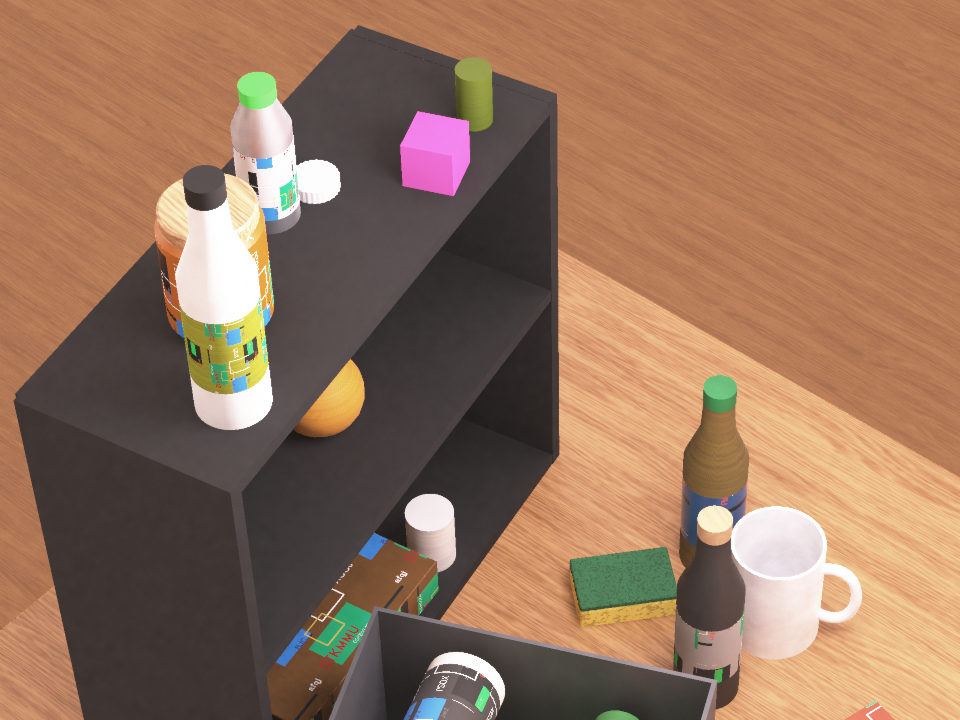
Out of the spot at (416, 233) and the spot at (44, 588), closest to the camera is the spot at (416, 233).
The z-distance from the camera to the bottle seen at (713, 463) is 8 feet.
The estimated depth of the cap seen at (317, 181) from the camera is 7 feet.
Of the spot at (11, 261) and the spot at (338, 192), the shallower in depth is the spot at (338, 192).
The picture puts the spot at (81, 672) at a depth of 8 feet.
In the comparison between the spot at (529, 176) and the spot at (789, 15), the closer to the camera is the spot at (529, 176).
